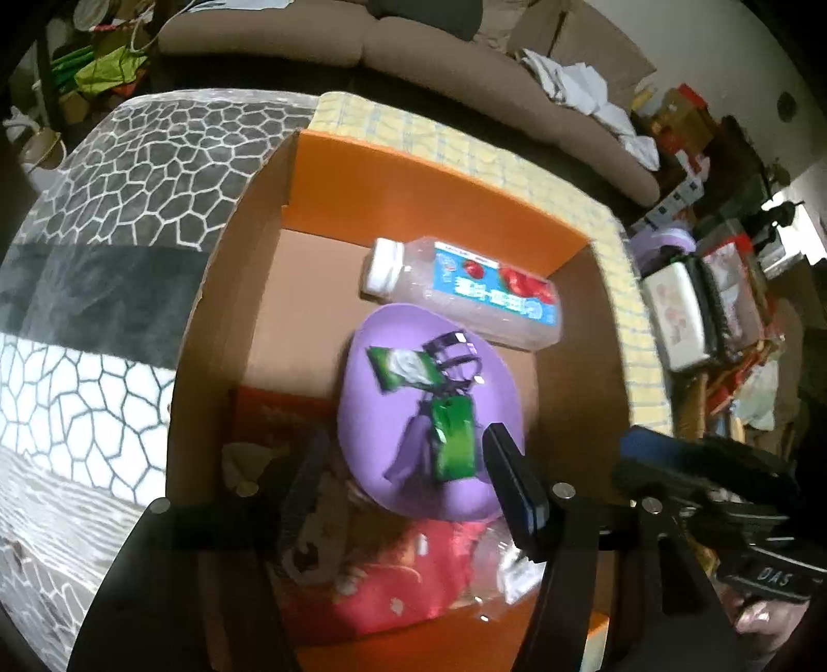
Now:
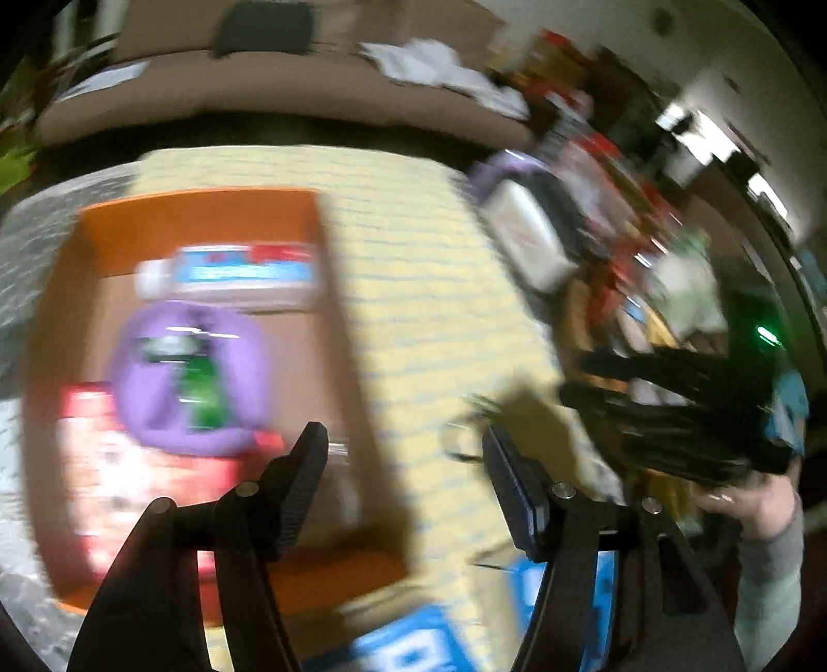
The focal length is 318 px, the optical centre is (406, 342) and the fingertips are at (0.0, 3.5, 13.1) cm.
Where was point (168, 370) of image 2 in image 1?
[418, 402]
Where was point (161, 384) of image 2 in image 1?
[411, 418]
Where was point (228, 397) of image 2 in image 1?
[480, 450]
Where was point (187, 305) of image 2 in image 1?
[439, 319]
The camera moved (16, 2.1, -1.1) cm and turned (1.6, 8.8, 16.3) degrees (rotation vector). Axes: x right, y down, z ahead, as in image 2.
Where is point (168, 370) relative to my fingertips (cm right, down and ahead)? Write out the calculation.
In image 1: (418, 402)
Lens distortion: too large to triangulate
Depth by eye ≈ 18.5 cm
Right of the camera ≈ -17.5 cm
Down from the camera ≈ 2.1 cm
Offset = (right, down, depth) - fingertips = (-17.5, 2.1, 18.5) - (0.0, 3.5, 13.1) = (-17.5, -1.4, 5.4) cm
Would closing now pinch that exact spot? no
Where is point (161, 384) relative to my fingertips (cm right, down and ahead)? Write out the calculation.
In image 1: (411, 418)
Lens distortion: too large to triangulate
Depth by eye ≈ 17.7 cm
Right of the camera ≈ -17.7 cm
Down from the camera ≈ 3.0 cm
Offset = (right, down, depth) - fingertips = (-17.7, 3.0, 17.7) - (0.0, 3.5, 13.1) = (-17.7, -0.5, 4.6) cm
Would closing now pinch that exact spot? no
